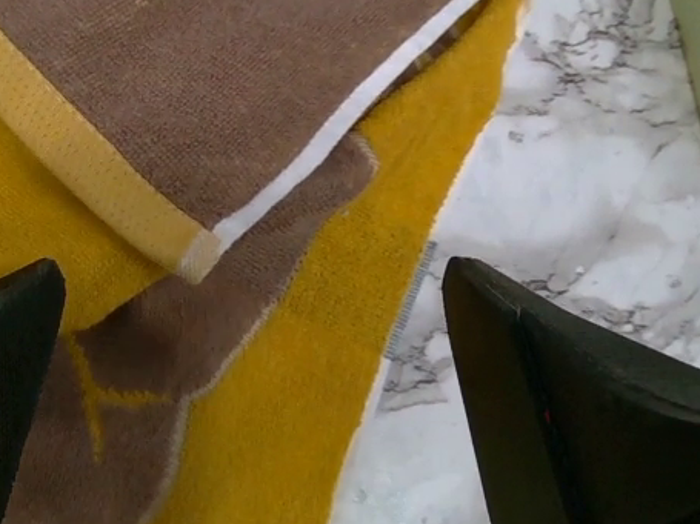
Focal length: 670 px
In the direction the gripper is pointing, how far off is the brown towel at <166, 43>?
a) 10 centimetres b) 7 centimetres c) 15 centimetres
b
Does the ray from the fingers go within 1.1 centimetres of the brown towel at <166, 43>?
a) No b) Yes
a
